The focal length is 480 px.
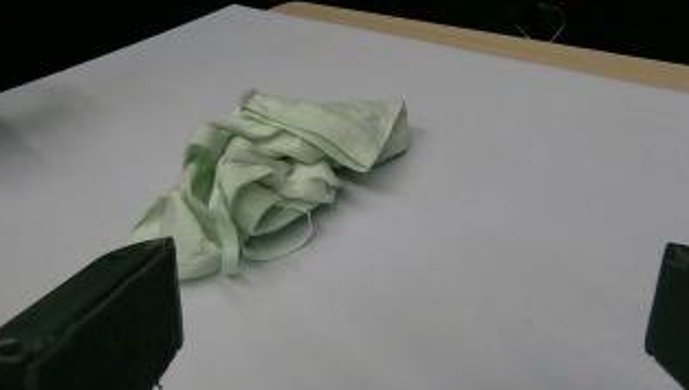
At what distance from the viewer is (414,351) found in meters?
0.20

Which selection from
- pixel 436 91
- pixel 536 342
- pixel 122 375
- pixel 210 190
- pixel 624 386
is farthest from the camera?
pixel 436 91

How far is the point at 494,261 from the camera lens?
237mm

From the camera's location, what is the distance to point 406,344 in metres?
0.21

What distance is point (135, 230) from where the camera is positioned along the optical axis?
0.999ft

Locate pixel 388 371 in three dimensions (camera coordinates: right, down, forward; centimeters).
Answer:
(1.9, 7.4, 19.7)

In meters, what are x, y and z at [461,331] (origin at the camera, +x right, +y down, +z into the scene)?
(0.052, 0.060, 0.207)

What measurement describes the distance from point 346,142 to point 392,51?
0.23 m

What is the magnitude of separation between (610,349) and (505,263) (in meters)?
0.06

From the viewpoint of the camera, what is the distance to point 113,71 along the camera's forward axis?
0.56 metres

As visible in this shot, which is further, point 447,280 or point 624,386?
point 447,280

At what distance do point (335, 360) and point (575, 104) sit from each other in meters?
0.26

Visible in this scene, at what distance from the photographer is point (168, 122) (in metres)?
0.43

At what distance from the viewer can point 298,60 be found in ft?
1.64

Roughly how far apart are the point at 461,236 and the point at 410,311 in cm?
5.6

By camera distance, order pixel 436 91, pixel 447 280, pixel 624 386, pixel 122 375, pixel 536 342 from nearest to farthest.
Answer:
pixel 122 375 → pixel 624 386 → pixel 536 342 → pixel 447 280 → pixel 436 91

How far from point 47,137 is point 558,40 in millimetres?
1577

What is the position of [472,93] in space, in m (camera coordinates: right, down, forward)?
(0.103, -0.081, 0.383)

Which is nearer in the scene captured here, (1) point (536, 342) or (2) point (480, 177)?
(1) point (536, 342)

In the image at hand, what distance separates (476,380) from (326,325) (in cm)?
7.2

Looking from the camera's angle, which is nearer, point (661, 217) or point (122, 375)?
point (122, 375)

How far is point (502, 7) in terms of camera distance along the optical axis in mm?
1469

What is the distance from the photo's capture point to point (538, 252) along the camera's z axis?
23.6 cm
